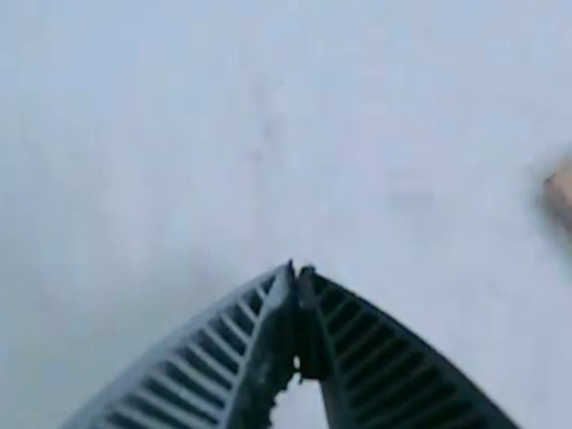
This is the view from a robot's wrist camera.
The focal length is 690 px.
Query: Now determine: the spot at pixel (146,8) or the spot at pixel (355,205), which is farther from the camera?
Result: the spot at pixel (146,8)
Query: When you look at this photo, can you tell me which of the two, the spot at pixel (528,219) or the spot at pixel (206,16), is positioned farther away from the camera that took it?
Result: the spot at pixel (206,16)
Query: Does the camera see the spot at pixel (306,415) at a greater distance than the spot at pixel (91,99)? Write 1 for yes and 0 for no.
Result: 0
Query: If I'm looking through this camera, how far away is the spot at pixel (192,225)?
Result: approx. 18.3 cm
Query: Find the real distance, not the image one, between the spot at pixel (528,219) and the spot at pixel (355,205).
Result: approx. 4.2 cm
